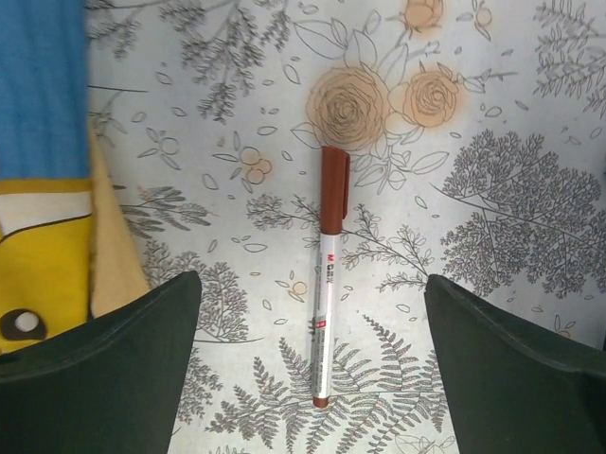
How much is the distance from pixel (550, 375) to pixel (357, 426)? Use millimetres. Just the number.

195

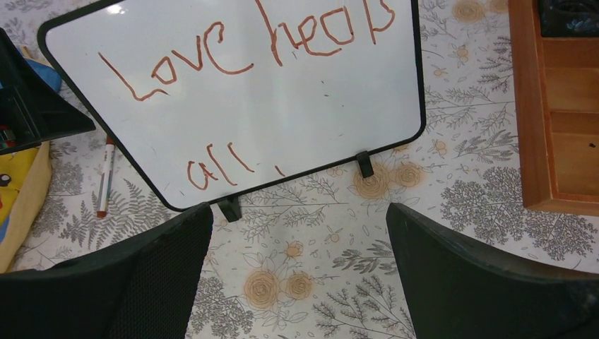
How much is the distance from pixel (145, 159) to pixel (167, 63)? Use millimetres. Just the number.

104

